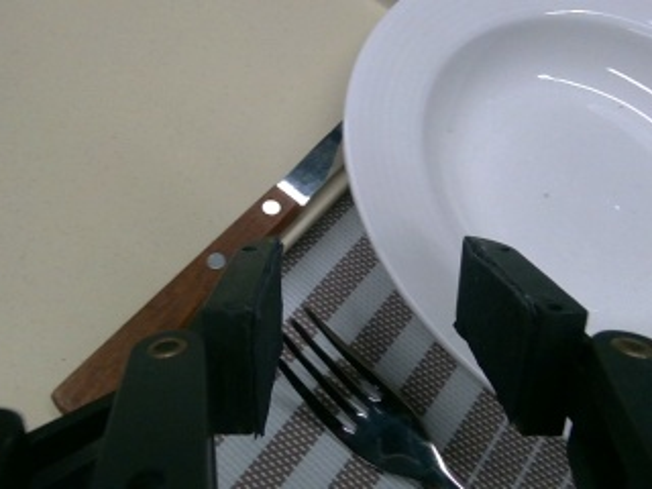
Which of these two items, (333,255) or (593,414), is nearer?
(593,414)

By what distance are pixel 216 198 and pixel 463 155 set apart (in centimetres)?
9.9

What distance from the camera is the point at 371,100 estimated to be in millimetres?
156

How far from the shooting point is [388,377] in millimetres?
150

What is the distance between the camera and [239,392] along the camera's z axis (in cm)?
7.3

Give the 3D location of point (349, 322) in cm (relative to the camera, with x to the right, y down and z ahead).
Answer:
(0.8, 2.8, 15.7)

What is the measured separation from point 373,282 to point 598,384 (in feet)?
0.337

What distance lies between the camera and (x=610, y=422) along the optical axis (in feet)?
0.192

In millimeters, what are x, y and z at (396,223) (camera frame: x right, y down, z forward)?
(22, -7, 138)

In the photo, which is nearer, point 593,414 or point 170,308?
point 593,414

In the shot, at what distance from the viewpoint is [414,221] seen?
0.461 ft

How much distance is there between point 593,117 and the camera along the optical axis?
7.67 inches

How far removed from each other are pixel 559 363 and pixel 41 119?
196 mm

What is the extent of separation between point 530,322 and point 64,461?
73 millimetres

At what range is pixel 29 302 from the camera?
148 millimetres

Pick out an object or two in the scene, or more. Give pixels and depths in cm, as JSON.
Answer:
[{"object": "white round plate", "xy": [563, 153], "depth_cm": 18.5}, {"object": "silver metal fork", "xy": [361, 408], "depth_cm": 14.5}, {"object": "striped placemat", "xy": [351, 276], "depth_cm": 16.4}]

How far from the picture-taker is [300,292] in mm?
159

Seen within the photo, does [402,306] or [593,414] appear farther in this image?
[402,306]
